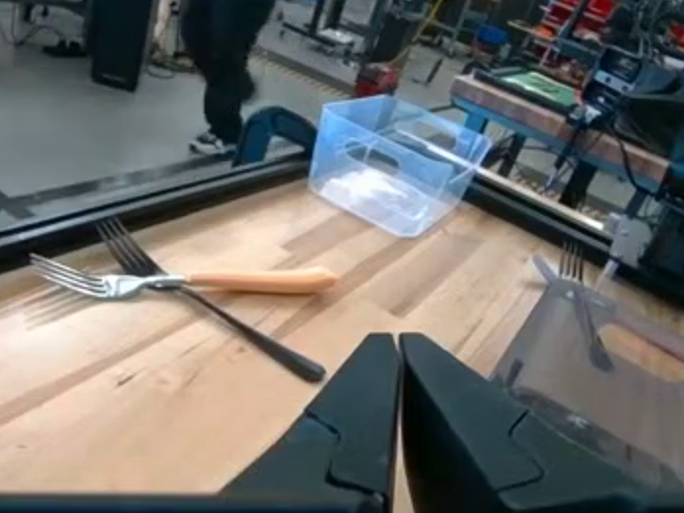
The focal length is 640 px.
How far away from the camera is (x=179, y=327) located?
37.3 cm

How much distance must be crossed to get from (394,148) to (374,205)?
56mm

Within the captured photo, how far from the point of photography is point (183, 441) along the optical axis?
0.297 metres

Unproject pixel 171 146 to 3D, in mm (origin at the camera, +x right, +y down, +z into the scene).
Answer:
(-803, -520, 3002)

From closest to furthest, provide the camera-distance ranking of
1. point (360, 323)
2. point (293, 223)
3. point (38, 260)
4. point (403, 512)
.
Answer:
point (403, 512)
point (38, 260)
point (360, 323)
point (293, 223)

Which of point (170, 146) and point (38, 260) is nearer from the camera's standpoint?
point (38, 260)

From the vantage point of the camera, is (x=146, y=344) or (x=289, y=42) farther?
(x=289, y=42)

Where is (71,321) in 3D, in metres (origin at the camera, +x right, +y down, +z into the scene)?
(-0.146, 0.035, 0.344)

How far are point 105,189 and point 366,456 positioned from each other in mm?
2536

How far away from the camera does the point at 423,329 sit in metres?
0.463

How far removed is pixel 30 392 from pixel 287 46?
550.9cm

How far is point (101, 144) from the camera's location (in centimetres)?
276.9

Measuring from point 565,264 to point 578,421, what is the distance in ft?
0.990

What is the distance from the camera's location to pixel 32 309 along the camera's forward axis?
0.343 m

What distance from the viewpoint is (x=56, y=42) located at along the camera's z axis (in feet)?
12.230

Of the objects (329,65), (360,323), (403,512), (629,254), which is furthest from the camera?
(329,65)

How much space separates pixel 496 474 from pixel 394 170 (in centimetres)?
51.7

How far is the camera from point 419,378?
8.6 cm

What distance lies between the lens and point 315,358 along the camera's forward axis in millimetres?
389

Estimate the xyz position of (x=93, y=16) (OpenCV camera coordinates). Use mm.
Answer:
(-1350, -1302, 3430)

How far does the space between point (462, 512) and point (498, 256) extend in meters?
0.587

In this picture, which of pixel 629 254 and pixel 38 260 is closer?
pixel 38 260

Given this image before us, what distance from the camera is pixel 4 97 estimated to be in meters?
2.877
